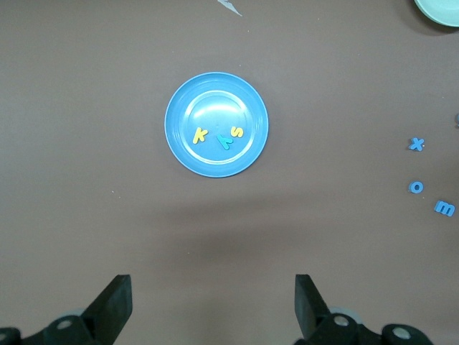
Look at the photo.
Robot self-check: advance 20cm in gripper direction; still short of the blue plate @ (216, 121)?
Yes.
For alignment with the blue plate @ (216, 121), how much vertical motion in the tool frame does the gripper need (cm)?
Up: 13.4cm.
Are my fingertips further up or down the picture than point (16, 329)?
Up.
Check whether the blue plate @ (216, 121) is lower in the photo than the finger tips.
No.
